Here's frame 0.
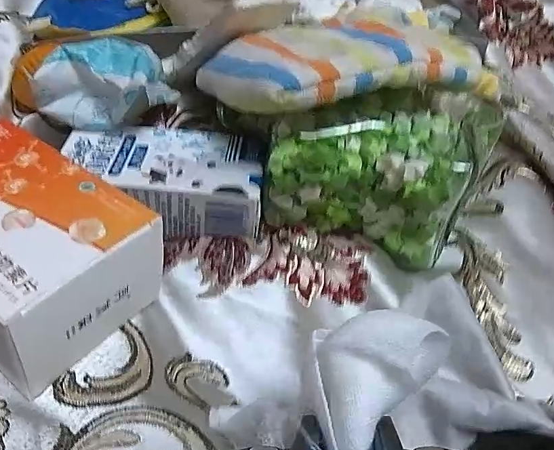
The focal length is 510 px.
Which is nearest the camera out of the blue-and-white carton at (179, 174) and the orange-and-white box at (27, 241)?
the orange-and-white box

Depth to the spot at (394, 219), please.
26.5 centimetres

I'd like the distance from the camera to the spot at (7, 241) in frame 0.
17.0 centimetres

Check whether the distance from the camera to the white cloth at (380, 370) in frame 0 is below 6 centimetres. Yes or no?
no

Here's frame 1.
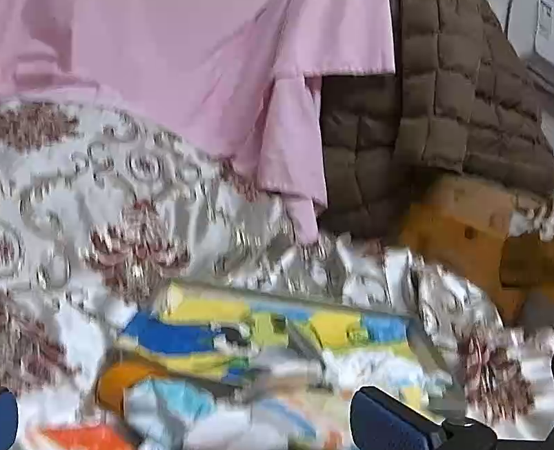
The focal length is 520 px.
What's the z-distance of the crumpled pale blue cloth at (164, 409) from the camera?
36.7 centimetres

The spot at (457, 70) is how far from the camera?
91.7 centimetres

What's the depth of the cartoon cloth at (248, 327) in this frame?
65.6 centimetres

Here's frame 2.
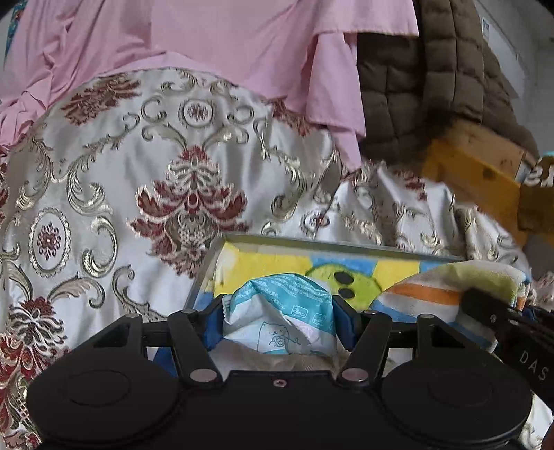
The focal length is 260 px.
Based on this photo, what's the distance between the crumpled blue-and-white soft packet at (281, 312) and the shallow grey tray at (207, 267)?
17.5 centimetres

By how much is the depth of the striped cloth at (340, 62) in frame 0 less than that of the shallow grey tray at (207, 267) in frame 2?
4.3 centimetres

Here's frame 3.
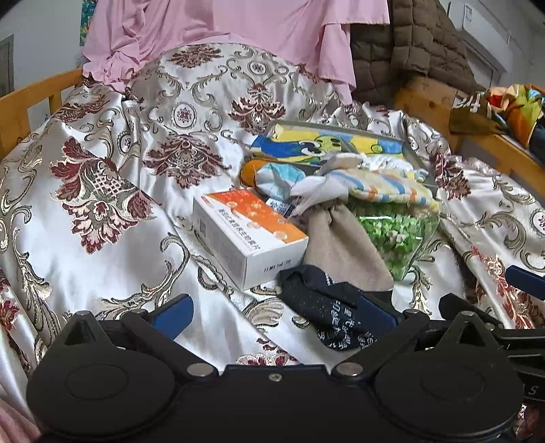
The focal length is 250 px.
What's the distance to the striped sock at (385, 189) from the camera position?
29.9 centimetres

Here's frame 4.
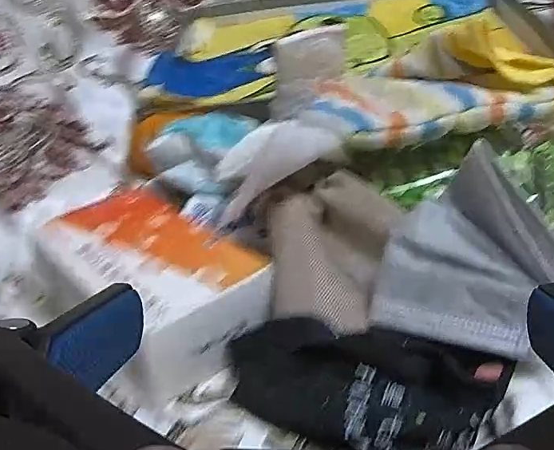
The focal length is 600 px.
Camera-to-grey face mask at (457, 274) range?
25.5 centimetres

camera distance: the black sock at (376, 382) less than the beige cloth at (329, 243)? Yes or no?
yes

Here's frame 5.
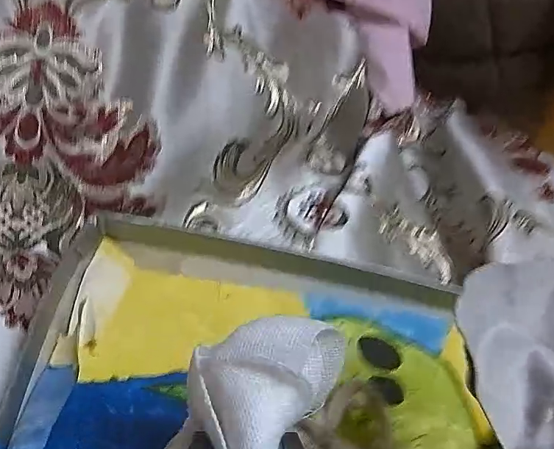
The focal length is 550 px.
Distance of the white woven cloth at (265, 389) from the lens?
13.3 centimetres

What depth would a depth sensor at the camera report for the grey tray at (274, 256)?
29.1 centimetres

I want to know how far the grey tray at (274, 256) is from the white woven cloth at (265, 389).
16.0 centimetres

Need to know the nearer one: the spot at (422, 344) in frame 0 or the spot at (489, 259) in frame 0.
the spot at (422, 344) in frame 0

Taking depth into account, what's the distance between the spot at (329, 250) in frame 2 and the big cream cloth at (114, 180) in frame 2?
30.2 centimetres

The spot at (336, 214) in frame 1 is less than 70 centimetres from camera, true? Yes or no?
no

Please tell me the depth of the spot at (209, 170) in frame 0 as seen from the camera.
25.7 centimetres

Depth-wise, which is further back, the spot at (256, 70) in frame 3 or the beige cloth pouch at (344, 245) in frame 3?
the spot at (256, 70) in frame 3

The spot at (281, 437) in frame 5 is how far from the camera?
12.6 centimetres

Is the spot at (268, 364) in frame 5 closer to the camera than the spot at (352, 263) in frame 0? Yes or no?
yes

